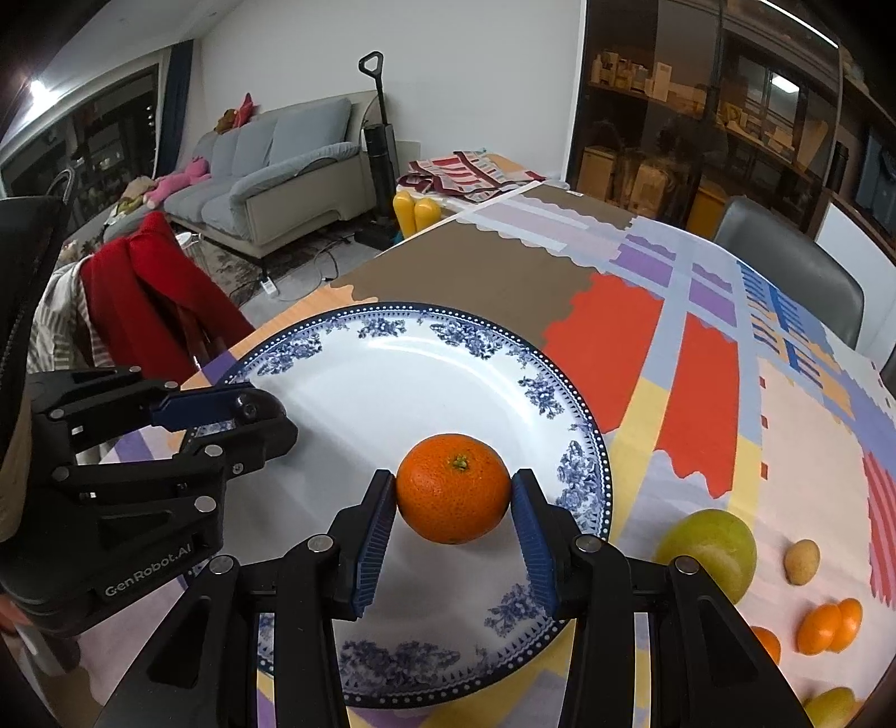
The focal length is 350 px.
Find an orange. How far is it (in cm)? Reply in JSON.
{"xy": [452, 484], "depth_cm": 10.3}
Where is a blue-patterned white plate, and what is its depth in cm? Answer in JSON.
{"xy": [368, 380], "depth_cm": 19.1}
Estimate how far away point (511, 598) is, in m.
0.114
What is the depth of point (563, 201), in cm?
43.1
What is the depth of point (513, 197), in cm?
42.6
